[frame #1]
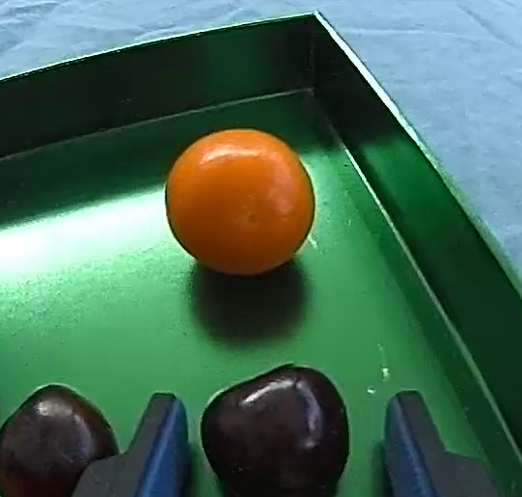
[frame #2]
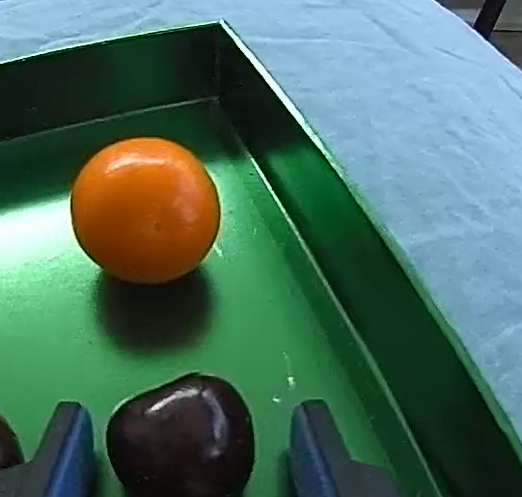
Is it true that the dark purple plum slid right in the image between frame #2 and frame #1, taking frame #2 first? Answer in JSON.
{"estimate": "yes"}

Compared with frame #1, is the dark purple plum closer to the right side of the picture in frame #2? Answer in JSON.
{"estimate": "no"}

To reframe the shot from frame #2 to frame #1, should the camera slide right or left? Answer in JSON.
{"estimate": "left"}

